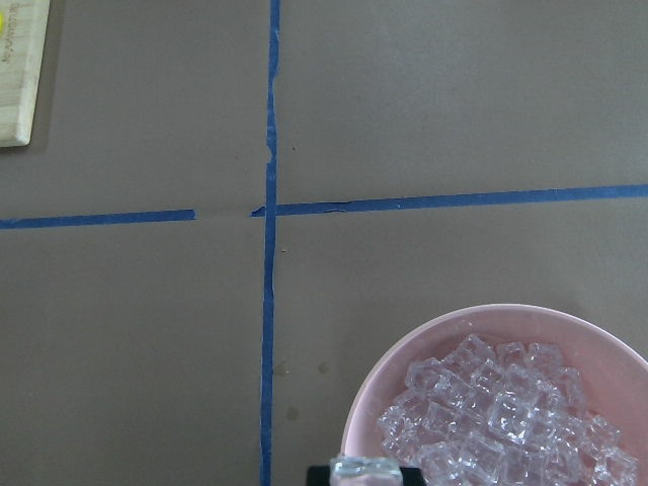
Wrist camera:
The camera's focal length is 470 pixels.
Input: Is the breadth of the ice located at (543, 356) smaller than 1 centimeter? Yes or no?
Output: No
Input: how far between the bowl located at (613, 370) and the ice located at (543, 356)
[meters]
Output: It's about 0.046 meters.
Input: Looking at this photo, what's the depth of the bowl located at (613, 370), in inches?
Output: About 11.4 inches from the camera.
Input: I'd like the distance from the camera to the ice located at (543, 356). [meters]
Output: The camera is 0.327 meters from the ice located at (543, 356).
